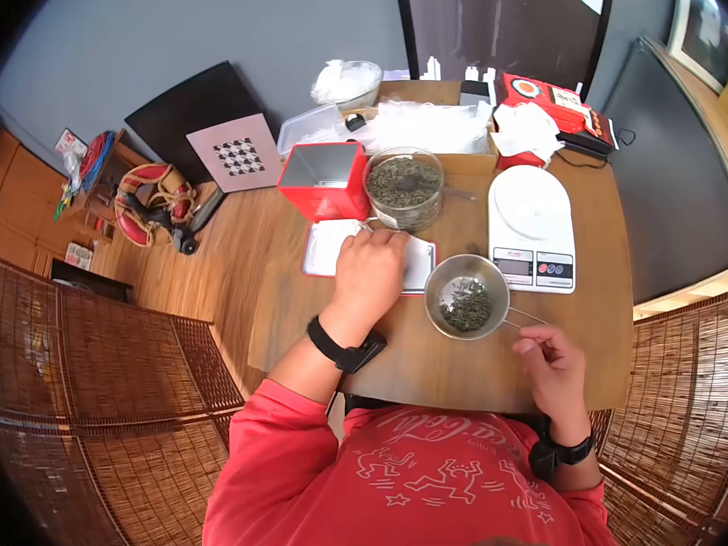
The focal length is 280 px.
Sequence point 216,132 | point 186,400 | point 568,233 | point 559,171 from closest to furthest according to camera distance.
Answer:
point 568,233
point 559,171
point 186,400
point 216,132

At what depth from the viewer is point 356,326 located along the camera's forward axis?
33.2 centimetres

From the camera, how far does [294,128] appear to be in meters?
0.528

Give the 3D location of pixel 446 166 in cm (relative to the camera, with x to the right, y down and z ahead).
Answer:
(14.0, -18.3, 44.0)

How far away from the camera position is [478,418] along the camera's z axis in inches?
14.68

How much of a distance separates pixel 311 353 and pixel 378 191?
0.250 meters

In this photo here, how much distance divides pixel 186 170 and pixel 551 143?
1968mm

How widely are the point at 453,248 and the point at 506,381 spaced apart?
0.756 ft

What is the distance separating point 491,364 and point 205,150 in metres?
1.540

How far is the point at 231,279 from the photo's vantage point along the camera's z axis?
1.409m

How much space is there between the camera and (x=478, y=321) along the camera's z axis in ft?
1.237

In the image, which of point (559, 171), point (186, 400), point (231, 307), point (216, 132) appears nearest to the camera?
point (559, 171)

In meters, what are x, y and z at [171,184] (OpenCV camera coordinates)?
(-1.315, -0.585, 1.496)

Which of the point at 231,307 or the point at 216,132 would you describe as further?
the point at 231,307

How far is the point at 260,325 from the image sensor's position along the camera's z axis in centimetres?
47.9

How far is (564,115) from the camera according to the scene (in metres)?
0.350

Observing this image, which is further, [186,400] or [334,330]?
[186,400]

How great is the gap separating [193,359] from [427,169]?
46.15 inches

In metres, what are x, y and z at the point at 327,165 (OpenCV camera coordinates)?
(-0.070, -0.202, 0.498)

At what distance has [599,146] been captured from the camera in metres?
0.377

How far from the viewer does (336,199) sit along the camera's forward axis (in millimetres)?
428

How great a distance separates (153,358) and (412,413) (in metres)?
0.977
